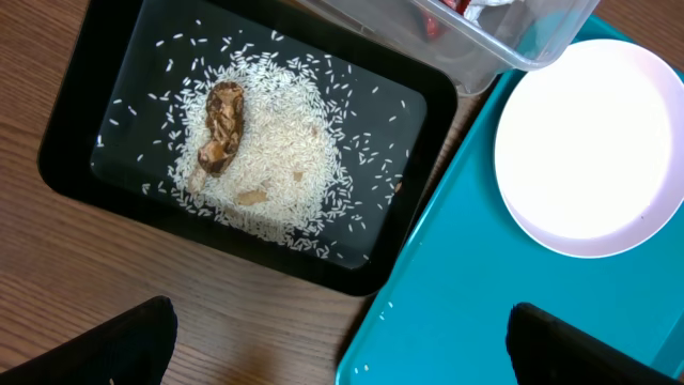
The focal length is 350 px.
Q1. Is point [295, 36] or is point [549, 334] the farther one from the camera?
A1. Point [295, 36] sits farther back.

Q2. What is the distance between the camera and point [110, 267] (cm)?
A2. Estimated at 29.4cm.

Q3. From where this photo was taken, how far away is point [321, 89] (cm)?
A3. Around 29.0cm.

